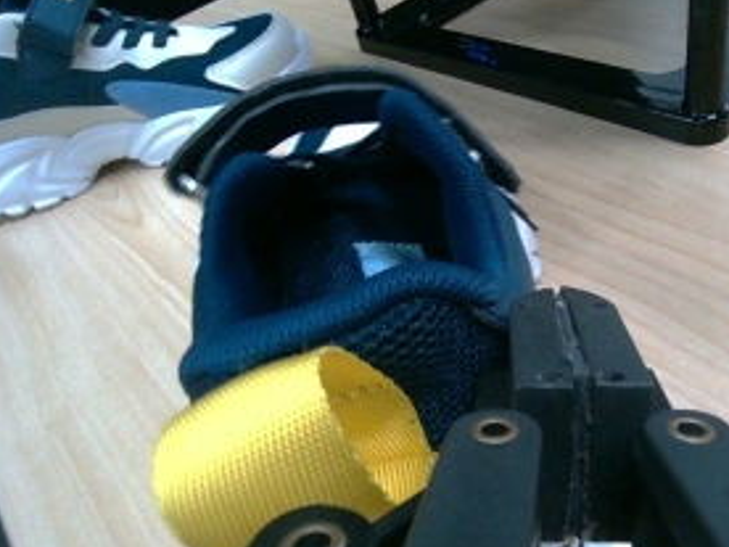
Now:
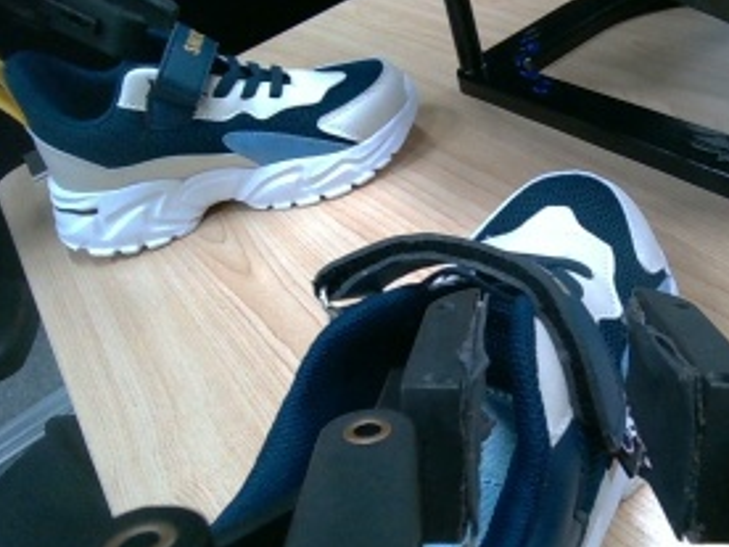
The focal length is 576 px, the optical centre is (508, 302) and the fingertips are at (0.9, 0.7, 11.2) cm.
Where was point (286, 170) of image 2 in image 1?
[177, 122]
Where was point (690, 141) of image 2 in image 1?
[565, 70]
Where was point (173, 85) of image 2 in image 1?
[43, 30]
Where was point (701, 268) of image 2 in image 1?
[573, 180]
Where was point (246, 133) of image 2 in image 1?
[130, 83]
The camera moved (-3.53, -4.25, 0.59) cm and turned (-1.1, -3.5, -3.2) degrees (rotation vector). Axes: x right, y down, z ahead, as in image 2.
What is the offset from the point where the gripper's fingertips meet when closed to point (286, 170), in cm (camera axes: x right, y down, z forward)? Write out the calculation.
Same point in image 1: (177, 122)
Lens distortion: small
Without the rotation = (177, 122) rotated by (1.1, 3.5, 3.2) degrees = (231, 99)
Shift in y = 99 − 170 = -71 px
Pixels from centre = 99 − 302 = -203 px
Depth = (focal length × move down − pixels from centre × move ahead) ÷ shift = (576 × (-4.25) − (-203) × 0.59) ÷ (-71) = (-2448 − (-119.77)) ÷ (-71) = -2328.23 ÷ (-71) = 32.8 cm
Right of the camera = (x − centre x) × depth ÷ focal length = (286 − 508) × 32.8 ÷ 576 = -12.6 cm
Down from the camera = (y − centre y) × depth ÷ focal length = (170 − 302) × 32.8 ÷ 576 = -7.5 cm
Offset = (right, down, depth) − fingertips = (-12.6, -7.5, 32.8) − (0.9, 0.7, 11.2) = (-13.5, -8.2, 21.6) cm
Is that point where the fingertips would close? no
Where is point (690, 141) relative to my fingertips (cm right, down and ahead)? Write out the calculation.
Same point in image 1: (565, 70)
Lens distortion: small
Without the rotation = (565, 70) rotated by (1.1, 3.5, 3.2) degrees = (615, 60)
Shift in y = 60 − 141 = -81 px
Pixels from centre = 60 − 302 = -242 px
Depth = (focal length × move down − pixels from centre × move ahead) ÷ shift = (576 × (-4.25) − (-242) × 0.59) ÷ (-81) = (-2448 − (-142.78)) ÷ (-81) = -2305.22 ÷ (-81) = 28.5 cm
Right of the camera = (x − centre x) × depth ÷ focal length = (690 − 508) × 28.5 ÷ 576 = 9.0 cm
Down from the camera = (y − centre y) × depth ÷ focal length = (141 − 302) × 28.5 ÷ 576 = -8.0 cm
Offset = (right, down, depth) − fingertips = (9.0, -8.0, 28.5) − (0.9, 0.7, 11.2) = (8.1, -8.7, 17.3) cm
Is that point where the fingertips would close? no
